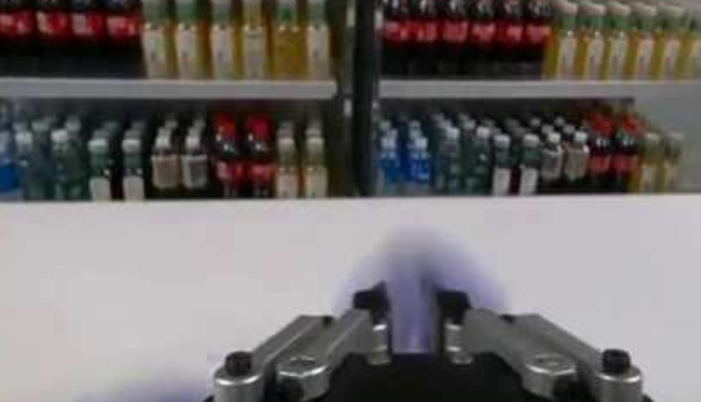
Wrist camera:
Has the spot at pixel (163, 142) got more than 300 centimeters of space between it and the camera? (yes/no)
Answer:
No.
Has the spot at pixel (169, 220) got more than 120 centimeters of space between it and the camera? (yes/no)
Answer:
No.
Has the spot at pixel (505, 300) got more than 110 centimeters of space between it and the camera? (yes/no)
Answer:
No.
